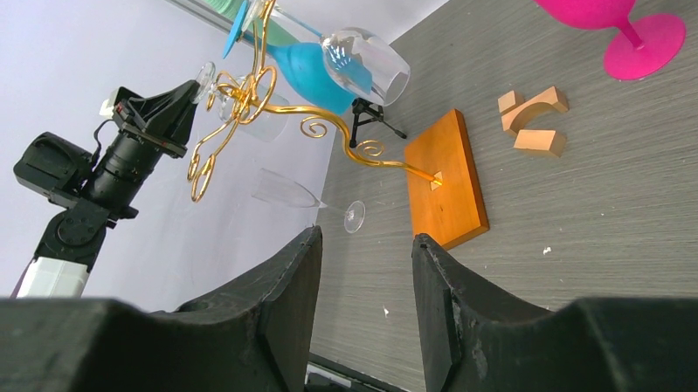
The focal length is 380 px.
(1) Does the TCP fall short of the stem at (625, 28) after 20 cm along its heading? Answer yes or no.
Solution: yes
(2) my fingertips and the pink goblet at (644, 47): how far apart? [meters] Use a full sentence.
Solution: The gap from the gripper tips to the pink goblet at (644, 47) is around 0.417 m.
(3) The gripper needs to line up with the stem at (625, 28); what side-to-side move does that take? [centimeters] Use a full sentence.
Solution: The horizontal offset in the image from the tool tip to the stem at (625, 28) is 25.4 cm to the right.
